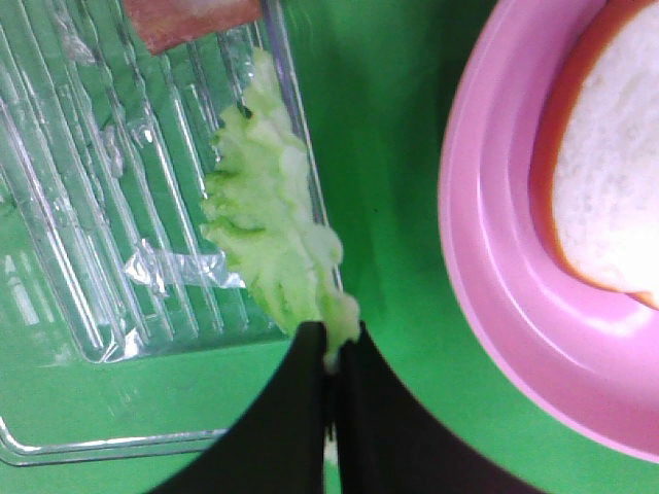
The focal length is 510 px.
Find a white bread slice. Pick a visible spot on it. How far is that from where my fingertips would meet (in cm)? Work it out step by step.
Where the fingertips would meet: at (326, 357), depth ≈ 12.1 cm
White bread slice: at (598, 156), depth ≈ 15.0 cm
Forward = object depth - fingertip depth = 15.0 - 12.1 = 2.9 cm
Right of the fingertips ≈ 8.0 cm
Down from the fingertips ≈ -5.1 cm
Distance = √(forward² + right² + down²) = √(2.9² + 8.0² + (-5.1)²) = 9.9 cm
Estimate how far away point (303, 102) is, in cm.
17.4
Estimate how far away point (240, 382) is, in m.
0.221
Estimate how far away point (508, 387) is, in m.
0.209
